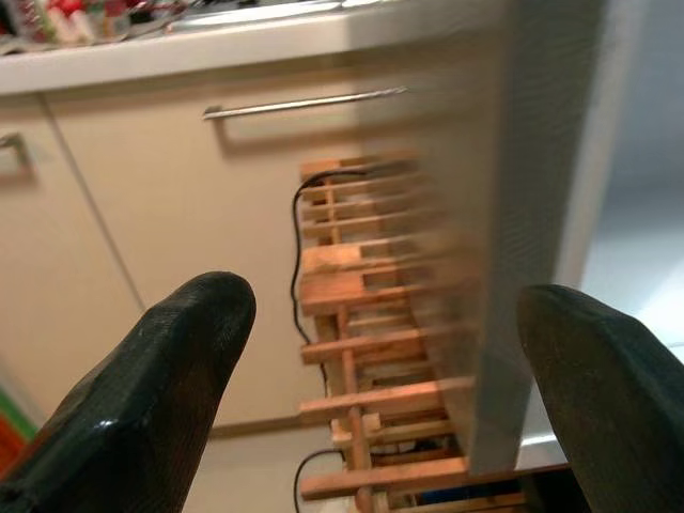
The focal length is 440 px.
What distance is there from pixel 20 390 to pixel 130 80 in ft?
2.06

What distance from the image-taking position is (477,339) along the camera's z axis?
160 millimetres

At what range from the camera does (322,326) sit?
0.34 metres

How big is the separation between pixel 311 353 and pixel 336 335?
0.03 meters

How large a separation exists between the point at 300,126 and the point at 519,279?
17.64 inches

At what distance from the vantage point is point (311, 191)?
1.668 feet

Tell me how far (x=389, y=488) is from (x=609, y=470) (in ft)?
0.57

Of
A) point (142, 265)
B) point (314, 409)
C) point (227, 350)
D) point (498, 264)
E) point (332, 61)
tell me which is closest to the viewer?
point (227, 350)

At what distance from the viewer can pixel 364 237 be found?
418 millimetres

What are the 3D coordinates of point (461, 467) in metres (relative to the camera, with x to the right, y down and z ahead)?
(0.058, 0.107, 0.217)

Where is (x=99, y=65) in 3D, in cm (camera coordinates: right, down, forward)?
(-27.4, -20.9, 48.9)

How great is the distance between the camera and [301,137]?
21.67 inches

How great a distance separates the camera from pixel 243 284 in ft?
0.33

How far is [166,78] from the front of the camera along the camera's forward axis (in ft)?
1.66

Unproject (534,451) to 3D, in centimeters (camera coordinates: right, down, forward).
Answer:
(8.7, 9.1, 19.8)

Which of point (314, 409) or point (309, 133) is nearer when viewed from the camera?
point (314, 409)

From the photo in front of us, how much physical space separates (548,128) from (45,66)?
56.5cm

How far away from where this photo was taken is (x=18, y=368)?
756mm

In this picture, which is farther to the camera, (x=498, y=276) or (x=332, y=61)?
(x=332, y=61)

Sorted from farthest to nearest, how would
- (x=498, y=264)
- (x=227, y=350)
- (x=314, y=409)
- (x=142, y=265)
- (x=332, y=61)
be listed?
(x=142, y=265) > (x=332, y=61) > (x=314, y=409) > (x=498, y=264) > (x=227, y=350)

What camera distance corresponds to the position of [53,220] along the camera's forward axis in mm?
600

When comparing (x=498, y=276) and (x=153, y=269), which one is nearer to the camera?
(x=498, y=276)
